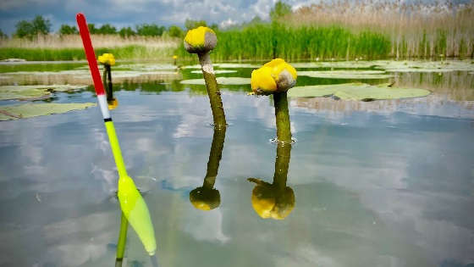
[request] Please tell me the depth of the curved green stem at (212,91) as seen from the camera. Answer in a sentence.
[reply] The curved green stem at (212,91) sits about 55.4 centimeters away.
